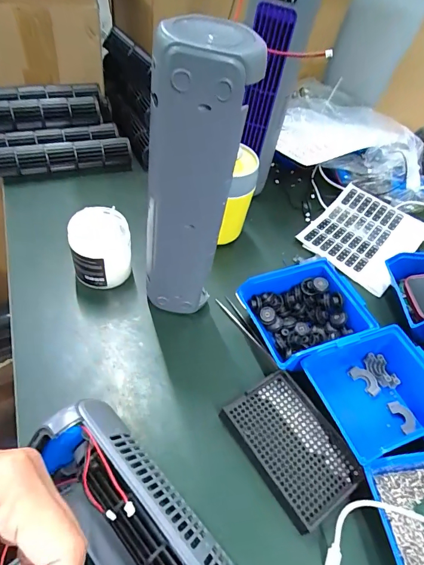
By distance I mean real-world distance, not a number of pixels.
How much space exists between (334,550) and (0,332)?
42.25 inches

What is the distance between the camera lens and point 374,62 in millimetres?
897

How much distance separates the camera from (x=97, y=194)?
625mm

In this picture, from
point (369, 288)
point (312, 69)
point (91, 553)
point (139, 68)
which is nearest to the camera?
point (91, 553)

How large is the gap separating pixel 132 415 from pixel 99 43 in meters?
0.717

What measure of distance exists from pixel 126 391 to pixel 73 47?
675 millimetres

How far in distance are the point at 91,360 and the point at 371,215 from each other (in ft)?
1.723

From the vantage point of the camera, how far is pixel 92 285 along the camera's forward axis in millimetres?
501

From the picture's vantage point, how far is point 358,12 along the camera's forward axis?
2.637 feet

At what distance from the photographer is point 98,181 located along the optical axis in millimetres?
633

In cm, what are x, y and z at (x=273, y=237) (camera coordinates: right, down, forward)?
(10.3, -7.5, 62.9)

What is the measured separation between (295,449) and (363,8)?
0.885m

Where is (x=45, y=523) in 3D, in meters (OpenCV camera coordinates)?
(-0.079, 0.114, 0.178)

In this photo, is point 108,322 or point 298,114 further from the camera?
point 298,114

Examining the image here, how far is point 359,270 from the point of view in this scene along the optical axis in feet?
1.923

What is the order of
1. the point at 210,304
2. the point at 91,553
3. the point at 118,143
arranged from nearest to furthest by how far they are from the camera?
the point at 91,553
the point at 210,304
the point at 118,143

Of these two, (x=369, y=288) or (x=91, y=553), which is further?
(x=369, y=288)

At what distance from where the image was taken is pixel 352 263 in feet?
1.952

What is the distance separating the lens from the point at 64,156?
627 millimetres

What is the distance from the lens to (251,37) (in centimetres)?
28.7

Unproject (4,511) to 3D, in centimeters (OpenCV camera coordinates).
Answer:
(-9.8, 10.8, 17.7)

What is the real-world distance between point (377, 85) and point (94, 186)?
0.758 m

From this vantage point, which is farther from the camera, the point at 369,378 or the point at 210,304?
the point at 210,304
